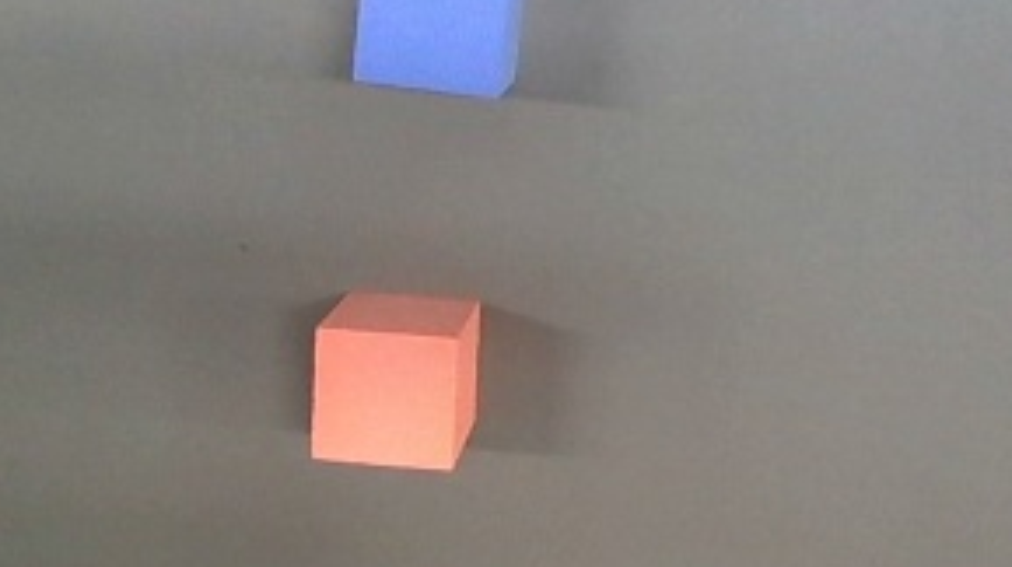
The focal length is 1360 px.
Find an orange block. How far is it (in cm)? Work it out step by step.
Pixel: (397, 358)
Opposite edges: (390, 463), (400, 295)
Size in pixels = √((400 − 390)² + (463 − 295)²) = 168 px
Physical size ≈ 7.5 cm
Depth = focal length × physical size ÷ size in pixels = 1360 × 7.5 ÷ 168 = 60.7 cm
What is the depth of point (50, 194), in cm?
62.5
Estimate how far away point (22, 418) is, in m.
0.646
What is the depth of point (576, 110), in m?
0.610
